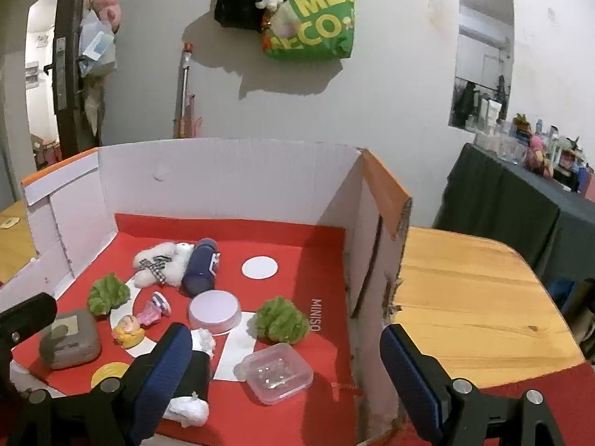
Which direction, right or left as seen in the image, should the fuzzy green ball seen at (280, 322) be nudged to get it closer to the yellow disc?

Left.

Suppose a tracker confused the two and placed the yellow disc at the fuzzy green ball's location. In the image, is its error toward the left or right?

Right.

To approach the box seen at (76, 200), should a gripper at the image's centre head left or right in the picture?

Left.

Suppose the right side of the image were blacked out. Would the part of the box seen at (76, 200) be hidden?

No.

